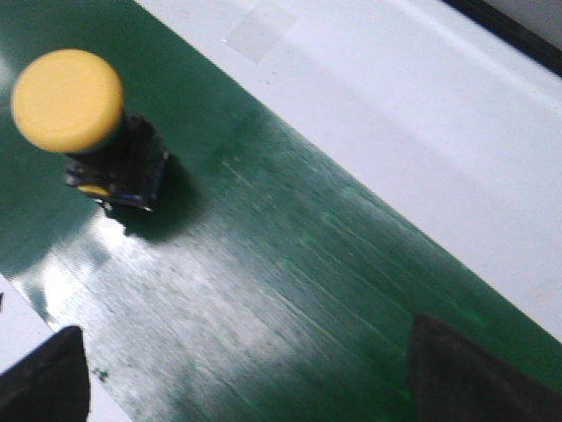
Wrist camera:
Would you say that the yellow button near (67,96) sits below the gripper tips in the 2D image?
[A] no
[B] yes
[A] no

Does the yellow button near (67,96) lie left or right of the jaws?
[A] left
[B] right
[A] left

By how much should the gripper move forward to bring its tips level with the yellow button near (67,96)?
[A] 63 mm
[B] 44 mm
[A] 63 mm

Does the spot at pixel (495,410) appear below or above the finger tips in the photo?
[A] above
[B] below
[B] below

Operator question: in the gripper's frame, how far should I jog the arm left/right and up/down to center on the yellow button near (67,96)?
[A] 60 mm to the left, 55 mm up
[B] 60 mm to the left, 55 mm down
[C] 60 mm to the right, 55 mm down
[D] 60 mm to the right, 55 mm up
[A] 60 mm to the left, 55 mm up

